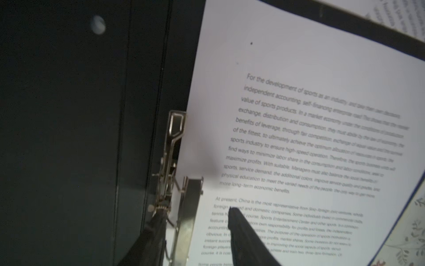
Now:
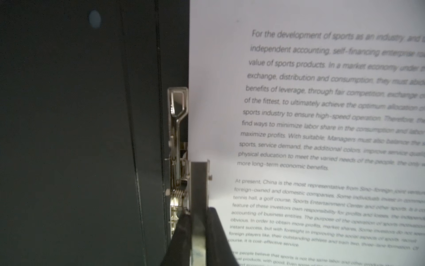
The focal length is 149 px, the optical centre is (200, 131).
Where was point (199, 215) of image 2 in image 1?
moved
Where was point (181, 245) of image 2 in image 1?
on the gripper
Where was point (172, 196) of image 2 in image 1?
moved
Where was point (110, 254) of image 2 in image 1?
out of view
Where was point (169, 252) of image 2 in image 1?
on the gripper
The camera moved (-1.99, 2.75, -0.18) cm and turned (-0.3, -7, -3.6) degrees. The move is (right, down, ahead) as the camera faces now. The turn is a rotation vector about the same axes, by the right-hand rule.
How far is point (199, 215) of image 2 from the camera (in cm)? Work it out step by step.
Match in image 1: it moved, so can't triangulate
Depth ≈ 8.2 cm
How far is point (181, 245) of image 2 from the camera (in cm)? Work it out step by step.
Match in image 1: it moves with the camera, so can't triangulate
Depth ≈ 6.4 cm
